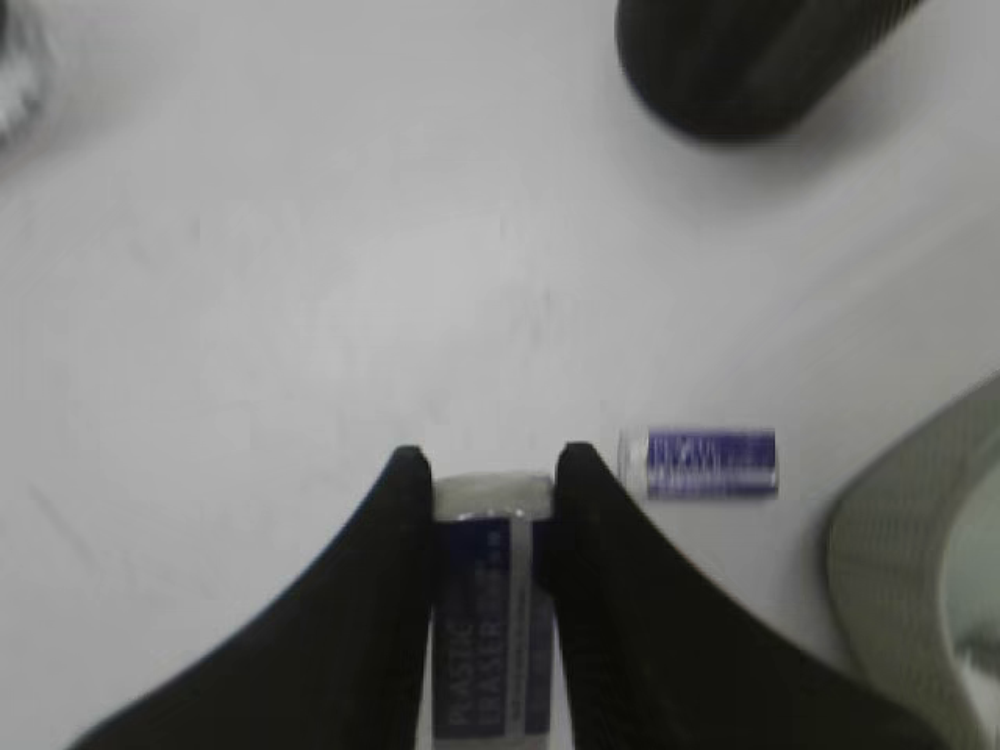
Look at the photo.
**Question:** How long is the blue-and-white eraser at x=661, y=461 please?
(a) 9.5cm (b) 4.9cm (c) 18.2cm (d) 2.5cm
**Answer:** (b) 4.9cm

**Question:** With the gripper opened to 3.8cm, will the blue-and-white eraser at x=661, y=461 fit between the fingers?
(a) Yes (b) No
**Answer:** (a) Yes

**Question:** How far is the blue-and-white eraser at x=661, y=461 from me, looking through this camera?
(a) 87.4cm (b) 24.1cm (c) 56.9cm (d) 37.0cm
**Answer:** (b) 24.1cm

